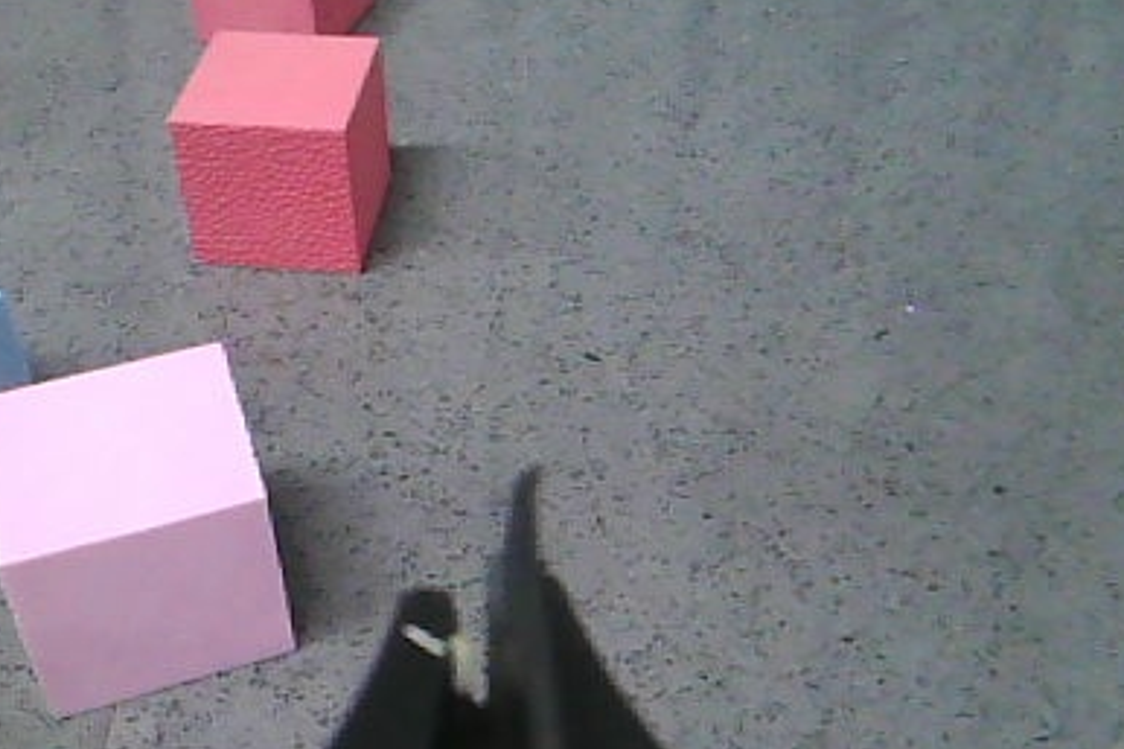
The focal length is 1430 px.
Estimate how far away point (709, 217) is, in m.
0.518
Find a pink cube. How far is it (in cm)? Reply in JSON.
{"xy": [126, 493], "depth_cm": 34.0}
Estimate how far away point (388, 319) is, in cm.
48.0
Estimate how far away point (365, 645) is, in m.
0.376
